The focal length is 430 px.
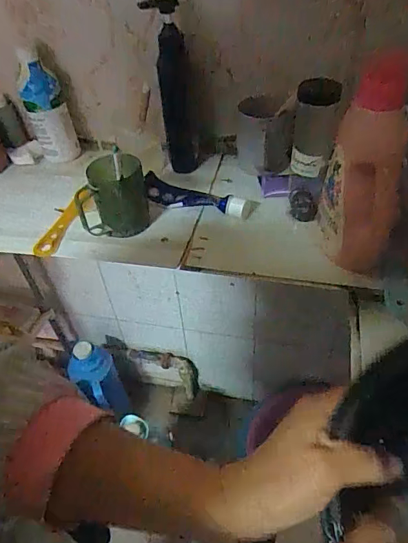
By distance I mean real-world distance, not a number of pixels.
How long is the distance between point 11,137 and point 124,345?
66.9 centimetres

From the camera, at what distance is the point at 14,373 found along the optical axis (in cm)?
28.2

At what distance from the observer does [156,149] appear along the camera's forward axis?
2.370 ft

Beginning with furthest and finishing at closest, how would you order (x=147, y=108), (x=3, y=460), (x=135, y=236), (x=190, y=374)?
(x=190, y=374) → (x=147, y=108) → (x=135, y=236) → (x=3, y=460)

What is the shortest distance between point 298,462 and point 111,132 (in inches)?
25.55

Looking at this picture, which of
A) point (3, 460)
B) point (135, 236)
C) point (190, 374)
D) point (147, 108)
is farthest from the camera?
point (190, 374)

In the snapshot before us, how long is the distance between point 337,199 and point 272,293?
514 millimetres

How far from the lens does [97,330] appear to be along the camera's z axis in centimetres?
121.8

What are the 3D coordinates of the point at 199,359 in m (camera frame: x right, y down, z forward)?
(-0.014, 0.252, 1.224)

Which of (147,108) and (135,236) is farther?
(147,108)

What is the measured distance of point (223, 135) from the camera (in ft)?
2.440

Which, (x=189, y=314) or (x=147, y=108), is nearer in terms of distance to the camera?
(x=147, y=108)

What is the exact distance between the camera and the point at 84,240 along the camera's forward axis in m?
0.606

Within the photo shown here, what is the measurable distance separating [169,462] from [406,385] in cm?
23.7

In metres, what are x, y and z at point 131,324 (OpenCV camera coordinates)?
(-0.202, 0.148, 1.190)

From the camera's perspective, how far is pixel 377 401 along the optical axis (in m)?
0.398

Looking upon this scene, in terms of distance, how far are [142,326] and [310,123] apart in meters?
0.741

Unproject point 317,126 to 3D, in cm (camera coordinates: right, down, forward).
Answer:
(17.1, -21.8, 64.4)

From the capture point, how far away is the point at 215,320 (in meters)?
1.119

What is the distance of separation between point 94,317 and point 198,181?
0.618 metres

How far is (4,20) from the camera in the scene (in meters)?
0.713

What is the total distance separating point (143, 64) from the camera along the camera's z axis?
2.121 feet

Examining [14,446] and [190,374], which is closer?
[14,446]
